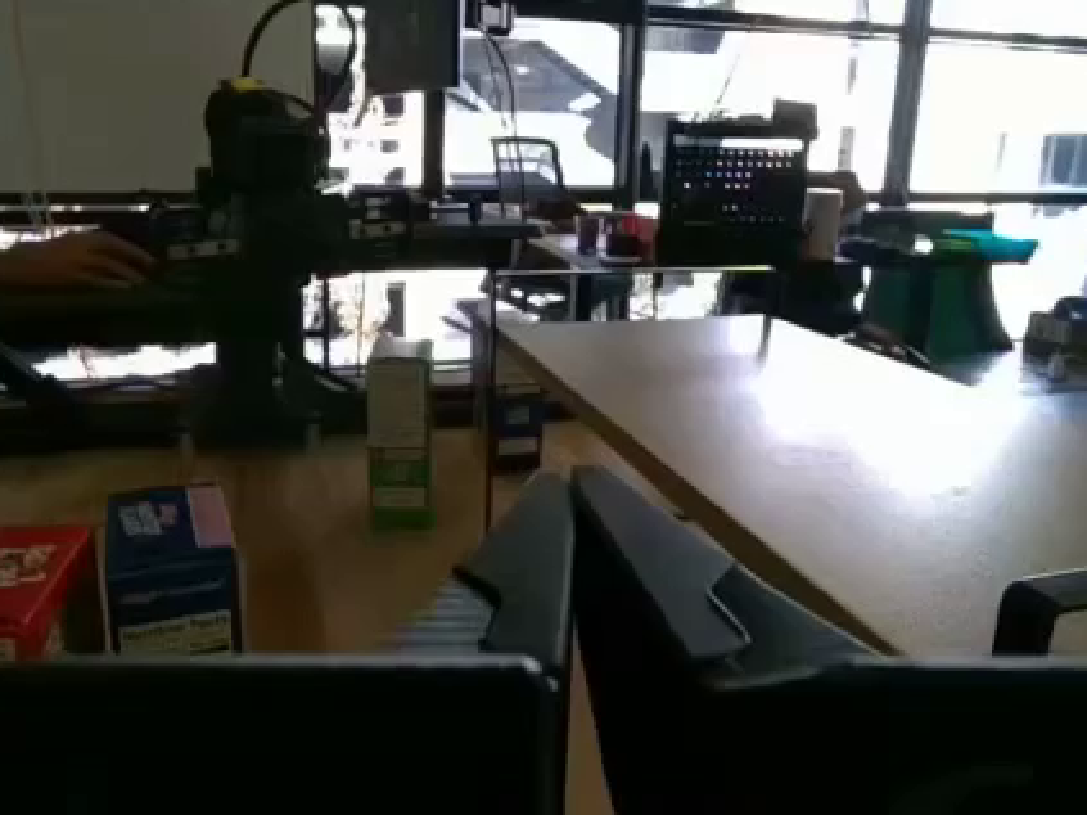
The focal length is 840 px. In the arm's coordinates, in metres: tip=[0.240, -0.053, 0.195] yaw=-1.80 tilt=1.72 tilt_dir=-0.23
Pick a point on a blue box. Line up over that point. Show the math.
Blue box: pixel (173, 554)
Spot straight below the gripper: below the image
Gap right in the image ≈ -0.116 m
Gap up in the image ≈ 0.162 m
Image right, in the arm's axes = (cos(yaw), sin(yaw)) = (cos(-1.80), sin(-1.80)) = (-0.227, -0.974)
Image up, in the arm's axes = (-sin(yaw), cos(yaw)) = (0.974, -0.227)
Move = gap right * image right + gap up * image up = -0.116 * (-0.227, -0.974) + 0.162 * (0.974, -0.227) = (0.184, 0.076) m
New position = tip + move = (0.240, -0.053) + (0.184, 0.076) = (0.424, 0.023) m
Length of the move = sqrt(0.184^2 + 0.076^2) = 0.199 m
Lined up before the move (within 0.02 m)? 0.199 >= 0.02, so no
